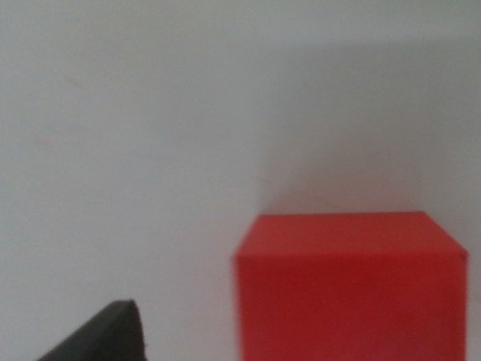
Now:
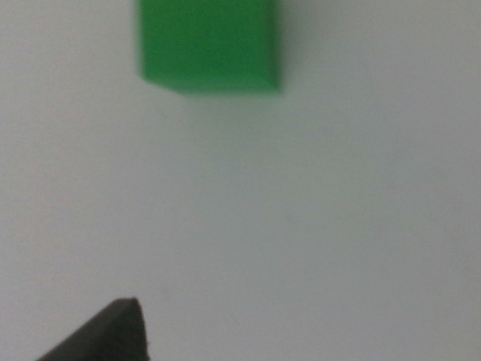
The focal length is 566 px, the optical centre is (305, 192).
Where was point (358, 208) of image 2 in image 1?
out of view
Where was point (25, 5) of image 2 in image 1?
out of view
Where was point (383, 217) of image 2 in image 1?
out of view
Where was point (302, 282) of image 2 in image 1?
out of view
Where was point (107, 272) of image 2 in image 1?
out of view
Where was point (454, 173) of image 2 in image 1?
out of view
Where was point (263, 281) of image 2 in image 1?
out of view
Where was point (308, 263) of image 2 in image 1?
out of view
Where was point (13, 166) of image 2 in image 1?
out of view
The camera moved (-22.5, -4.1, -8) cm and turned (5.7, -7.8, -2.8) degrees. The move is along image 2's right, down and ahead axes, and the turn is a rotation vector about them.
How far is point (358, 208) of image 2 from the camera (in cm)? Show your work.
Same point in image 1: out of view, so can't triangulate
Estimated depth ~ 26.9 cm
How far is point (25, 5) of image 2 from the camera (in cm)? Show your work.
Same point in image 1: out of view, so can't triangulate
Estimated depth ~ 28.2 cm
